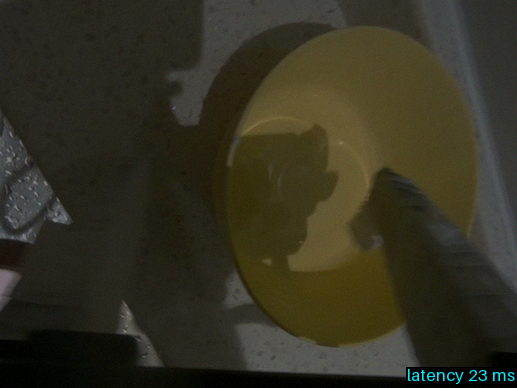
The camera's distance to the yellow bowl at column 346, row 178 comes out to 19.0 centimetres.
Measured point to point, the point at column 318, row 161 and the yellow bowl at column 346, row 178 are 1.9 centimetres apart.
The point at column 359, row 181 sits 19.3 centimetres from the camera.
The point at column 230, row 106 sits 16.5 centimetres from the camera.
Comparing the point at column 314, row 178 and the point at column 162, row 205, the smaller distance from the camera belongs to the point at column 162, row 205.
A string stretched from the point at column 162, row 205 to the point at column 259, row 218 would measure 4.9 centimetres.
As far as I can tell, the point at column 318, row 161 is 18.4 centimetres from the camera.
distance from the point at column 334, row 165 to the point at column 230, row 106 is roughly 6.4 centimetres
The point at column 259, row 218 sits 17.4 centimetres from the camera.
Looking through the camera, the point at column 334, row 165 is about 18.7 centimetres away.
